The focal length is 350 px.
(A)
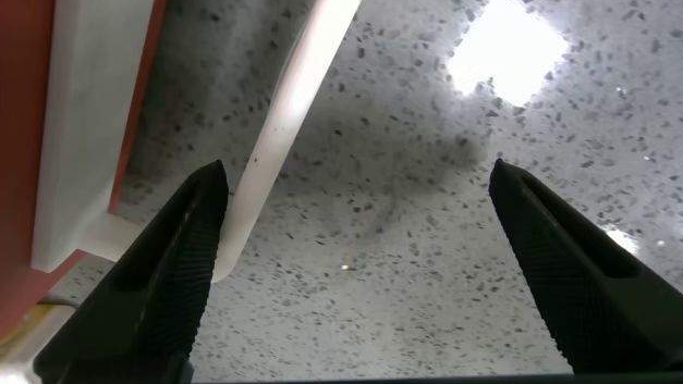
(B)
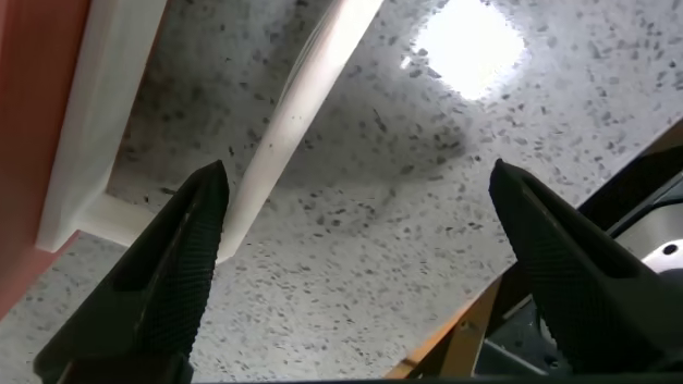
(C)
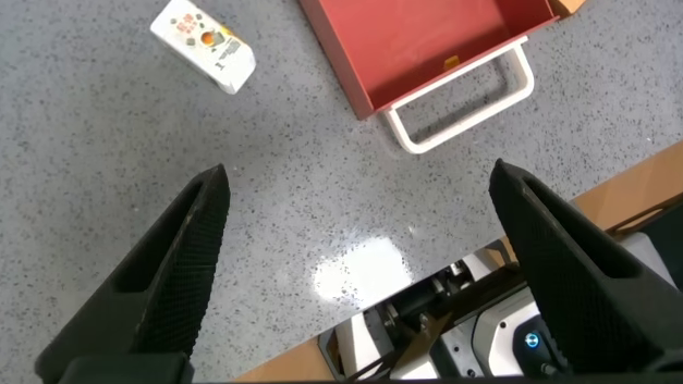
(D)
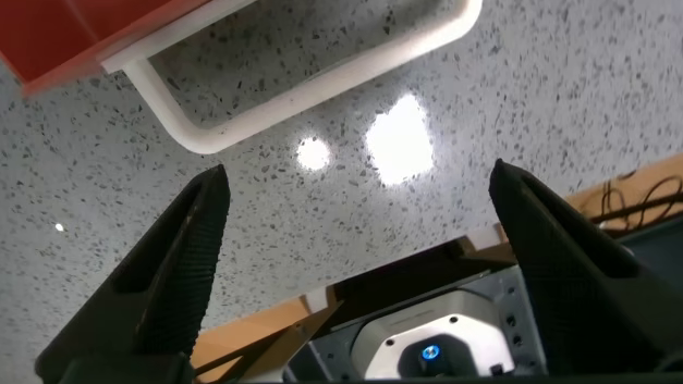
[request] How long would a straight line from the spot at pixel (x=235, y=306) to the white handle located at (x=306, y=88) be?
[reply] 6.5 inches
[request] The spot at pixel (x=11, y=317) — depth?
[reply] 9.0 inches
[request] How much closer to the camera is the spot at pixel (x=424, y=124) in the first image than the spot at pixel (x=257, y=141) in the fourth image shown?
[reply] 2.4 inches
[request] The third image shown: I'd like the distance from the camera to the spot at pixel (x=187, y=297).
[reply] 3.5 inches
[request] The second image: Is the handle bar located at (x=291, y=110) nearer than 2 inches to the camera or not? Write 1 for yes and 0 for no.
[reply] 0
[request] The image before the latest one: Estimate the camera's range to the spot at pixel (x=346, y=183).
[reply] 14.0 inches
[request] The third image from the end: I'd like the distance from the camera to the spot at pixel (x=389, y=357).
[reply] 8.1 inches
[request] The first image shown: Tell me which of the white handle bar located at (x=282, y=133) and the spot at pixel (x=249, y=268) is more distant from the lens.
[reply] The spot at pixel (x=249, y=268)
